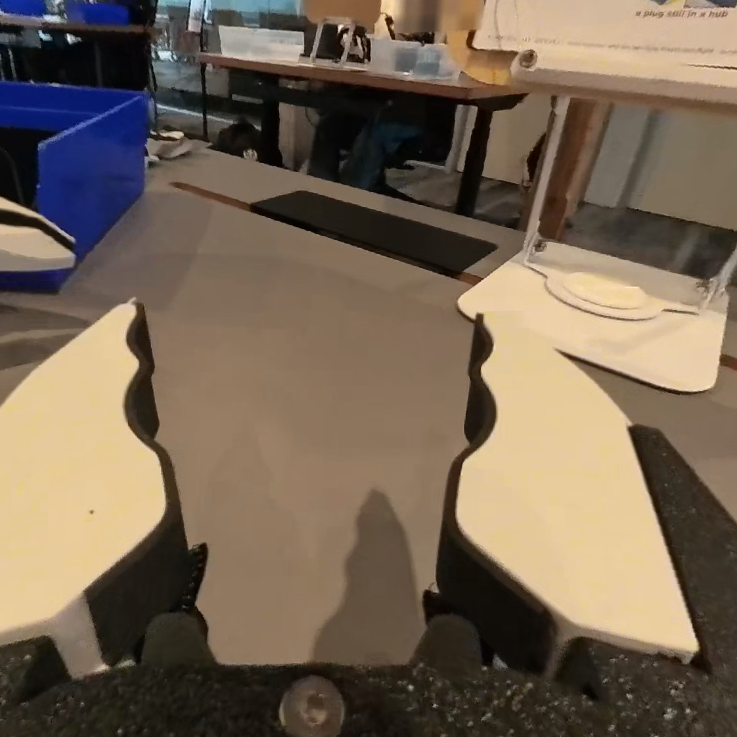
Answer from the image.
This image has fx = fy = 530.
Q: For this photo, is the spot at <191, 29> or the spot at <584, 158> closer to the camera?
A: The spot at <584, 158>, I think.
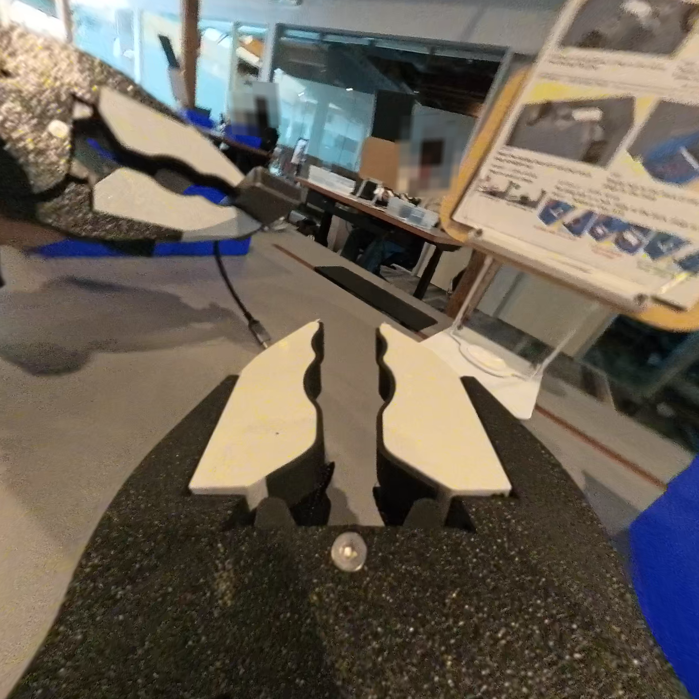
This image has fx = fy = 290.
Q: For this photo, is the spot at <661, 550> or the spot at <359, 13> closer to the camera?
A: The spot at <661, 550>, I think.
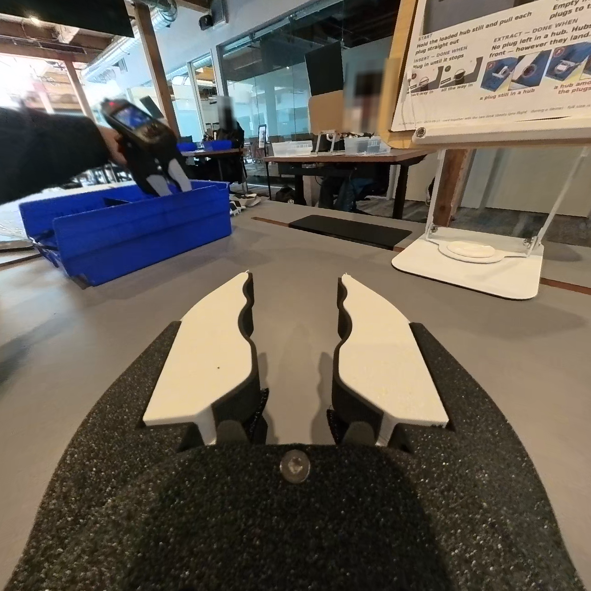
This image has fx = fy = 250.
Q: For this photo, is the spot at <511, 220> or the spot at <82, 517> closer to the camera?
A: The spot at <82, 517>, I think.
